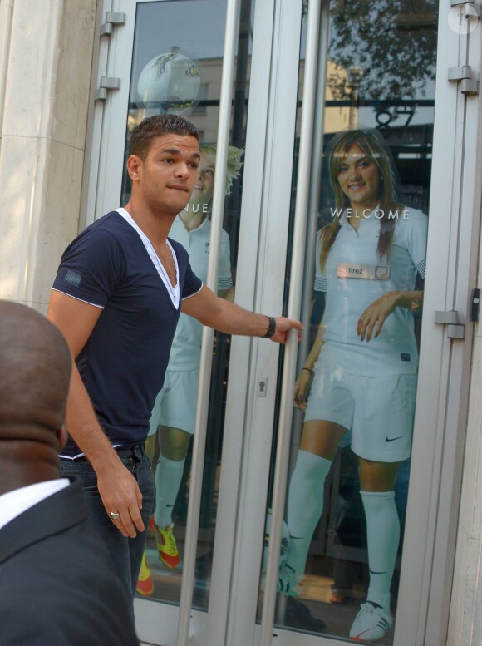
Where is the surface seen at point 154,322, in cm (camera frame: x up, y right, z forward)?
(0, -29, 269)

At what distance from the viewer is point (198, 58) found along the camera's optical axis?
3.94m

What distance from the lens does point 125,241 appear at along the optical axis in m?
2.65

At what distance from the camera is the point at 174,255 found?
9.74ft

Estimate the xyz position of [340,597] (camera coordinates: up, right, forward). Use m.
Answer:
(-1.22, 0.44, 3.57)

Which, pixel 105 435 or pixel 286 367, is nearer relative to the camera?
pixel 105 435

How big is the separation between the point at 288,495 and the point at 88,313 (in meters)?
1.55

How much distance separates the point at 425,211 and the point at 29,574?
277cm

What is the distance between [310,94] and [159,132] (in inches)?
31.7

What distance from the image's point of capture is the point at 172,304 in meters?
2.76

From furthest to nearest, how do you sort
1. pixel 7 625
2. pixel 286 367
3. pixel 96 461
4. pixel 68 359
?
pixel 286 367
pixel 96 461
pixel 68 359
pixel 7 625

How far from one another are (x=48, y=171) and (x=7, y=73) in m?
0.55

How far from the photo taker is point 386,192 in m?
3.59

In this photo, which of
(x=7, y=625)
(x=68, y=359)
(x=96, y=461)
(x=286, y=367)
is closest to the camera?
(x=7, y=625)

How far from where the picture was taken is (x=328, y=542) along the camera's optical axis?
3605mm

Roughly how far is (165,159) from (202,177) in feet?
3.30

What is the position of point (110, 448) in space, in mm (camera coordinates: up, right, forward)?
(-384, -400, 2463)

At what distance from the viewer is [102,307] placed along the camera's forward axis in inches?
100

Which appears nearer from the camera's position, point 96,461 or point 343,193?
point 96,461

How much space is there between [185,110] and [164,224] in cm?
131

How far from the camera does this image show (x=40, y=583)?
1.06 meters

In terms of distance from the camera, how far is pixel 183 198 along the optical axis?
9.34 feet

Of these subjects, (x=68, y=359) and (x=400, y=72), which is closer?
(x=68, y=359)
